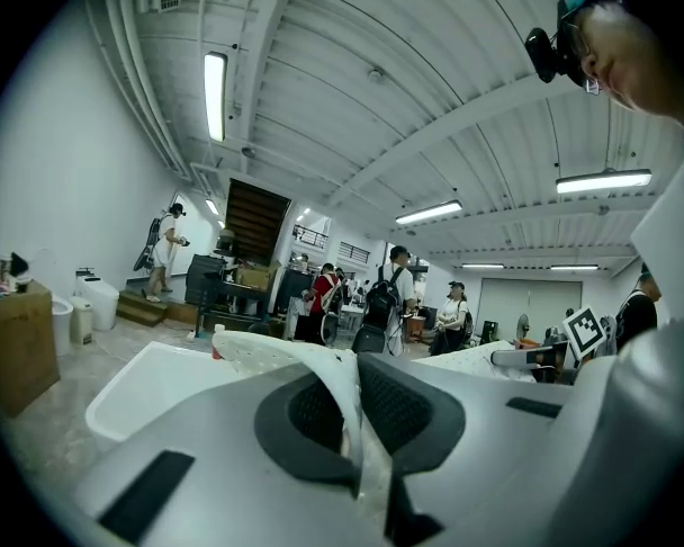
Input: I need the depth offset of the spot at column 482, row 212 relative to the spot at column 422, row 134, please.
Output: 3.1ft.
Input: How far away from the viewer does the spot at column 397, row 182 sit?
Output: 7.5ft.
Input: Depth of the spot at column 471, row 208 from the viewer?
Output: 7.4ft.
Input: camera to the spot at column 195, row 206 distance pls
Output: 11.4ft.
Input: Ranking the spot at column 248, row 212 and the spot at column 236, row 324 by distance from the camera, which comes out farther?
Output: The spot at column 248, row 212.
